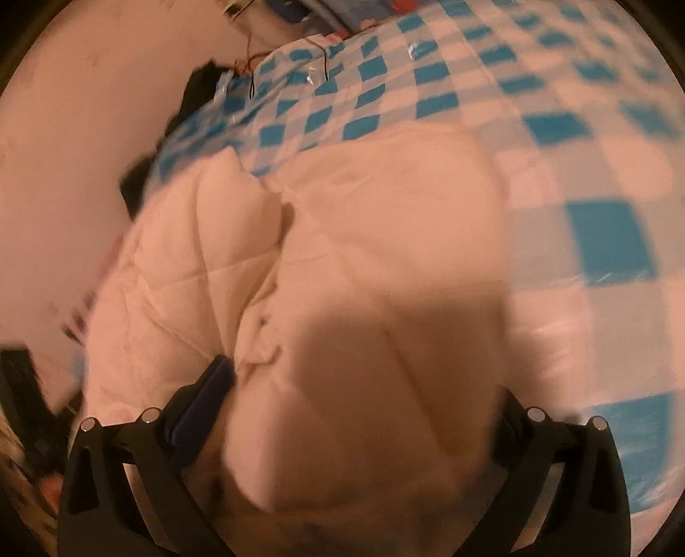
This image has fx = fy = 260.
**Question:** The spot at (184, 446) and the spot at (277, 70): which of them is farther from the lens? Tell me briefly.
**Answer:** Farther: the spot at (277, 70)

**Question:** Please identify which of the spot at (548, 263) and the spot at (207, 411) is nearest the camera. Tell me briefly.
**Answer:** It looks like the spot at (207, 411) is nearer.

**Question:** In this photo, does the spot at (373, 64) lie less than 200 mm from the point the shot was taken from?
**Answer:** No.

**Question:** Can you measure the spot at (447, 96) to the spot at (373, 64)? Tell me briefly.
**Answer:** My estimate is 260 mm.

